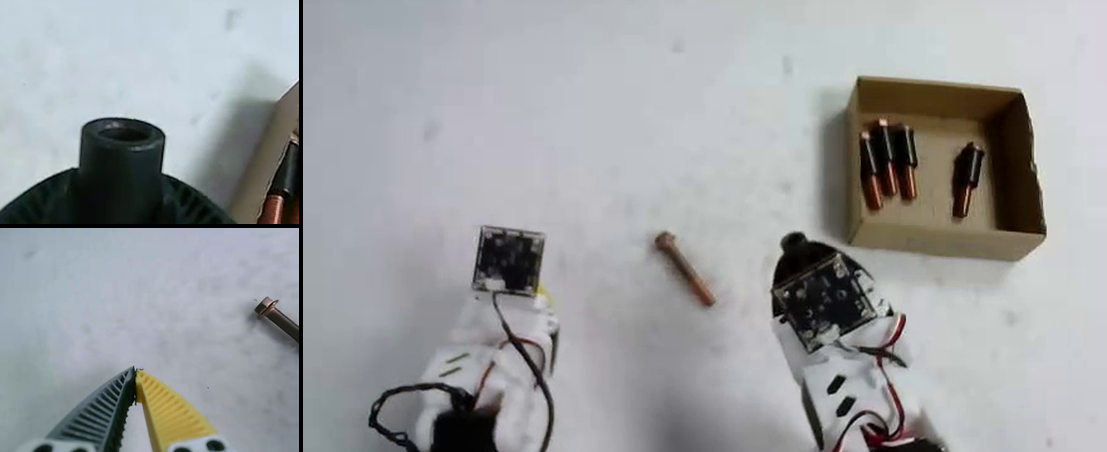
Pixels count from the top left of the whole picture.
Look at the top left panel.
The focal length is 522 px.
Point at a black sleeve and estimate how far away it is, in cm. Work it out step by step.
Position in the image: (116, 203)
Opposite edges: (73, 203), (162, 207)
Size in pixels = sqrt((162 - 73)**2 + (207 - 203)**2) = 89 px
True size ~ 2.1 cm
Depth = focal length * true size / size in pixels = 522 * 2.1 / 89 = 12.3 cm
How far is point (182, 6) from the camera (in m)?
0.378
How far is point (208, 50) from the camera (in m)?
0.359
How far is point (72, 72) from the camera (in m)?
0.311
